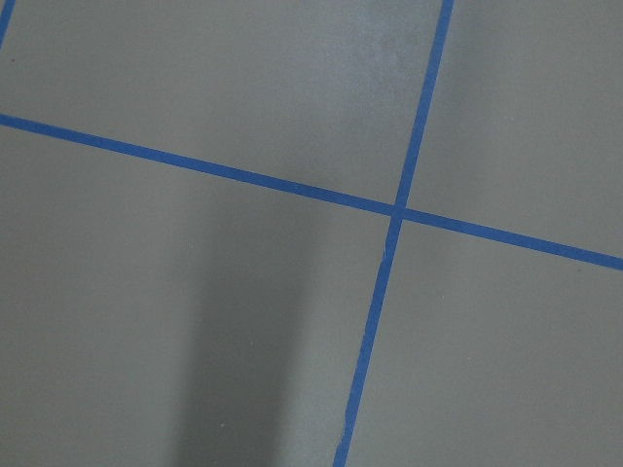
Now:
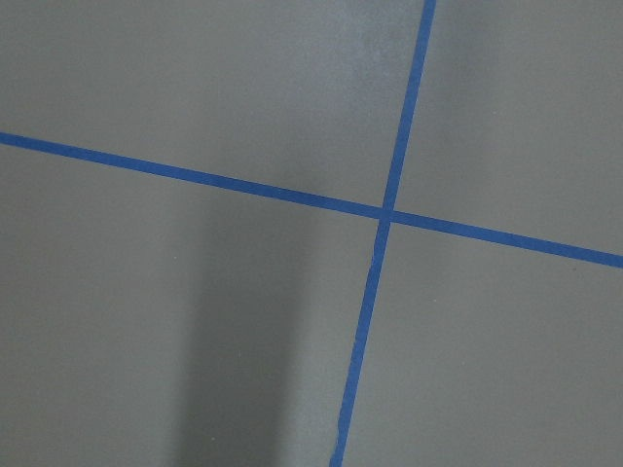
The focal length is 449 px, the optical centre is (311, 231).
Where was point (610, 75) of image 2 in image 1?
[618, 85]
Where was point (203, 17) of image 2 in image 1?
[228, 17]
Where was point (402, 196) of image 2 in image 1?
[414, 194]
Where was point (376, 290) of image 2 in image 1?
[386, 285]
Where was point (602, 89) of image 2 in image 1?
[609, 99]
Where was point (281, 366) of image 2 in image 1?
[291, 356]
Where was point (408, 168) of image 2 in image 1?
[420, 168]
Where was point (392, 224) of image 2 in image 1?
[404, 221]
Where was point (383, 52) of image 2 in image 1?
[399, 55]
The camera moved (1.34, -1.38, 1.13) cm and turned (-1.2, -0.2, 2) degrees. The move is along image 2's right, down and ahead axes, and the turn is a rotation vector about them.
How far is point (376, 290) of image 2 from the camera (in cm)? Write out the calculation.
Match in image 1: (386, 285)
Lens distortion: small
Without the rotation = (386, 285) rotated by (1.2, 0.2, -2) degrees = (389, 273)
Shift in y = 273 - 290 = -17 px
Pixels from centre = 273 - 231 = 42 px
Depth = (focal length * move down - pixels from centre * move ahead) / shift = (449 * (-1.38) - 42 * 1.13) / (-17) = (-619.62 - 47.46) / (-17) = -667.08 / (-17) = 39.2 cm
